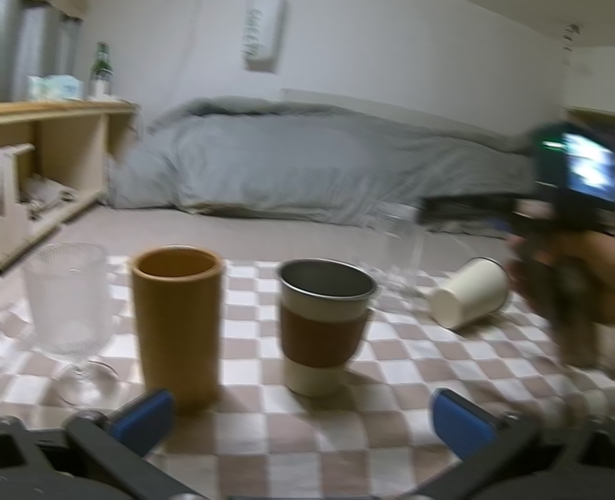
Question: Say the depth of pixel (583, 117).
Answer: 1.528 meters

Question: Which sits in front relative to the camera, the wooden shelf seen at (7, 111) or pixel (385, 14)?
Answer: the wooden shelf seen at (7, 111)

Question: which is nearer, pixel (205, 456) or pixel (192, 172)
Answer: pixel (205, 456)

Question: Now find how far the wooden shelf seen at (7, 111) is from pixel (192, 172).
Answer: 0.610 meters

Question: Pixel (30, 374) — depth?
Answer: 0.284 meters

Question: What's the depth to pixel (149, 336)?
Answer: 0.259 meters

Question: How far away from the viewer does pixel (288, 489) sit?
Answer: 0.235 meters

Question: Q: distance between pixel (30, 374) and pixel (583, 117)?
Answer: 2.231 meters

